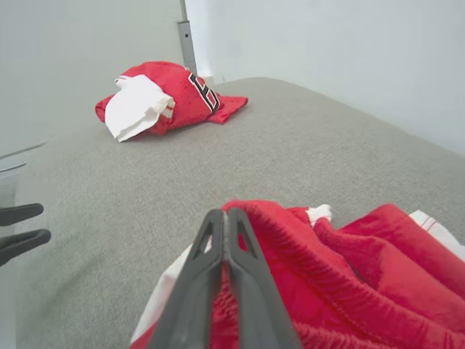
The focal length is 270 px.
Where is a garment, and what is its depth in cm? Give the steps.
Position in the image: (201, 105)
Edge pixels: (178, 65), (189, 124)
Apparent size = sqrt((189 - 178)^2 + (124 - 65)^2) = 60 px
True size: about 9.0 cm
Depth = focal length * true size / apparent size = 270 * 9.0 / 60 = 40.5 cm
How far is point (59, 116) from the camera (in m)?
0.94
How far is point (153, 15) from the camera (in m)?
0.90
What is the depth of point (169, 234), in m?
0.25
